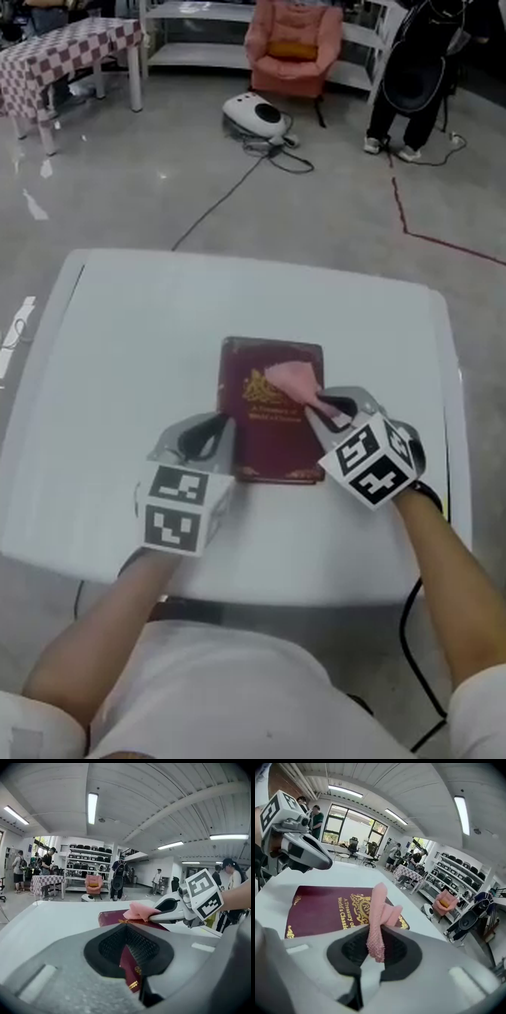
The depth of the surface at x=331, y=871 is 1 foot.
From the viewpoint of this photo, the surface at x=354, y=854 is 13 feet away.
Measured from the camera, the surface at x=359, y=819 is 11 feet away.
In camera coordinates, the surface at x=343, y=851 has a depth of 12 feet.
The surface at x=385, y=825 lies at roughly 13 feet from the camera.
